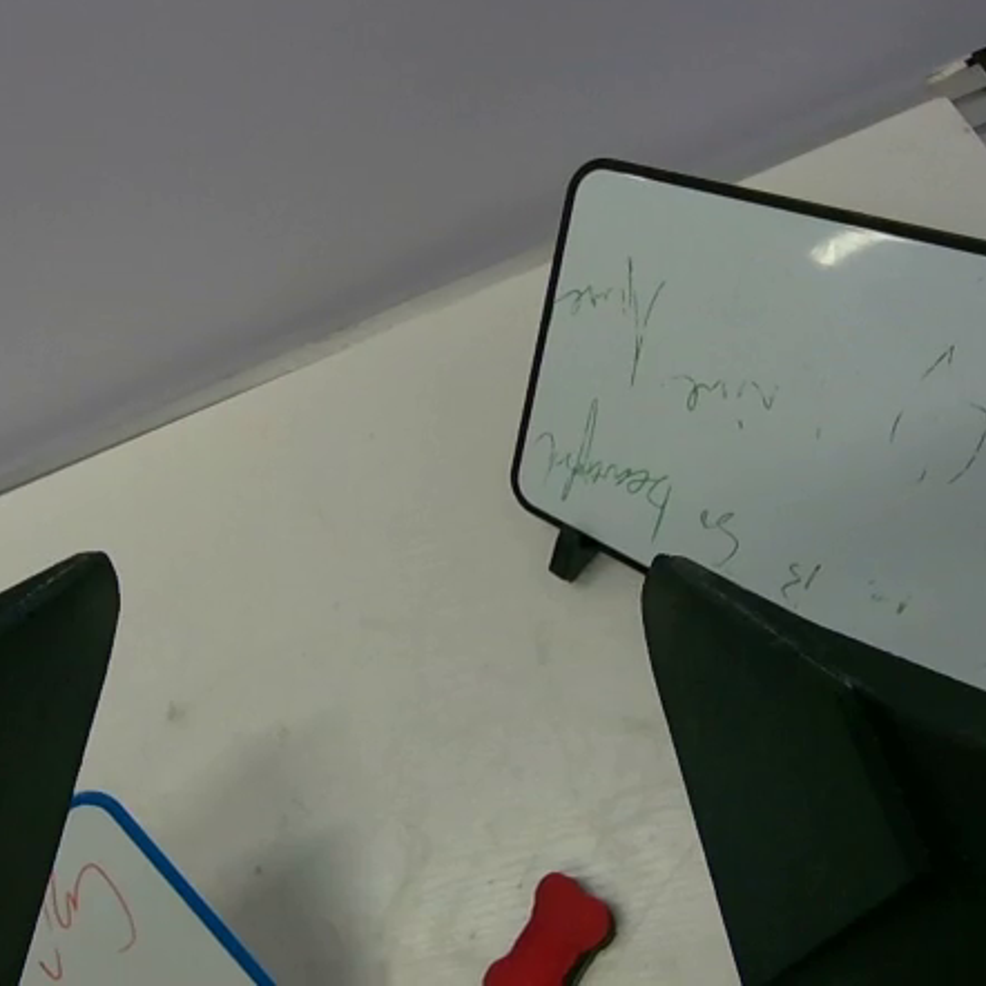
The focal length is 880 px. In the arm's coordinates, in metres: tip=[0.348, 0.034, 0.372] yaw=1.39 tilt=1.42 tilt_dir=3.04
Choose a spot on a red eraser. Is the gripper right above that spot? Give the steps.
Red eraser: pixel (569, 929)
Spot straight below the gripper: (724, 823)
Offset right in the picture ≈ -0.078 m
Offset up in the picture ≈ -0.046 m
Picture right, in the arm's axes = (cos(yaw), sin(yaw)) = (cos(1.39), sin(1.39)) = (0.180, 0.984)
Picture up, in the arm's axes = (-sin(yaw), cos(yaw)) = (-0.984, 0.180)
Move = offset right * picture right + offset up * picture up = -0.078 * (0.180, 0.984) + (-0.046) * (-0.984, 0.180) = (0.031, -0.085) m
Goal = tip + move = (0.348, 0.034) + (0.031, -0.085) = (0.379, -0.051) m
Length of the move = sqrt(0.031^2 + (-0.085)^2) = 0.090 m
Lined up (within 0.02 m)? 0.090 >= 0.02, so no
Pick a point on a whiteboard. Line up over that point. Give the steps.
Whiteboard: pixel (826, 404)
Spot straight below the gripper: (724, 823)
Offset right in the picture ≈ 0.092 m
Offset up in the picture ≈ 0.161 m
Picture right, in the arm's axes = (cos(yaw), sin(yaw)) = (cos(1.39), sin(1.39)) = (0.180, 0.984)
Picture up, in the arm's axes = (-sin(yaw), cos(yaw)) = (-0.984, 0.180)
Move = offset right * picture right + offset up * picture up = 0.092 * (0.180, 0.984) + 0.161 * (-0.984, 0.180) = (-0.142, 0.120) m
Goal = tip + move = (0.348, 0.034) + (-0.142, 0.120) = (0.206, 0.154) m
Length of the move = sqrt((-0.142)^2 + 0.120^2) = 0.186 m
Lined up already (within 0.02 m)? 0.186 >= 0.02, so no
